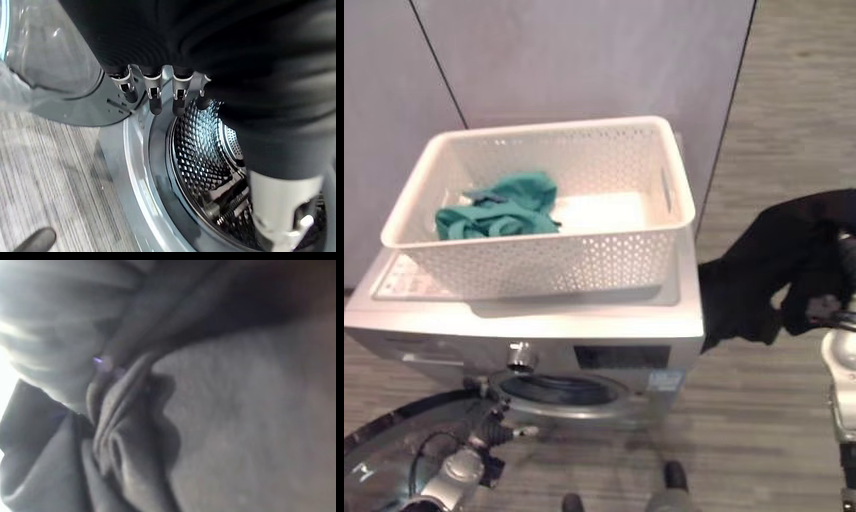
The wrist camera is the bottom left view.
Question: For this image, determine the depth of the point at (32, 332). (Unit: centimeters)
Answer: Approximately 6.5 centimeters.

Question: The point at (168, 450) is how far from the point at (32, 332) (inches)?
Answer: Approximately 2.6 inches.

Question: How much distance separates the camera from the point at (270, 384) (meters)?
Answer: Approximately 0.067 meters.

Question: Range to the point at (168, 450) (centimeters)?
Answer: Approximately 7.3 centimeters.

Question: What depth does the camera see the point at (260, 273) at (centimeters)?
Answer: Approximately 6.8 centimeters.

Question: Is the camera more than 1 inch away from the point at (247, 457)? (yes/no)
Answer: Yes.

